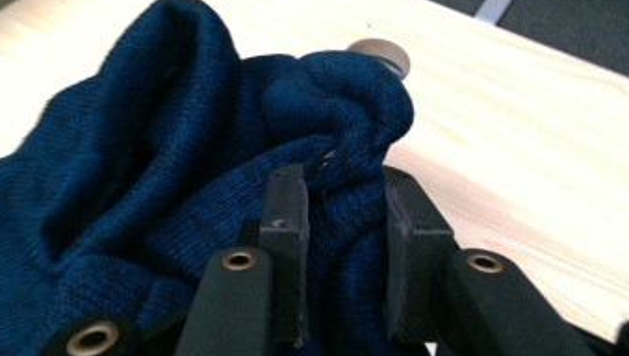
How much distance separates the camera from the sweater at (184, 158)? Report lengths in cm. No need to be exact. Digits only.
12

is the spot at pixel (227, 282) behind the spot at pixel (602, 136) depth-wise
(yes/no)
no

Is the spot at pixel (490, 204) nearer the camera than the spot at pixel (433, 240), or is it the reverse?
spot at pixel (433, 240)

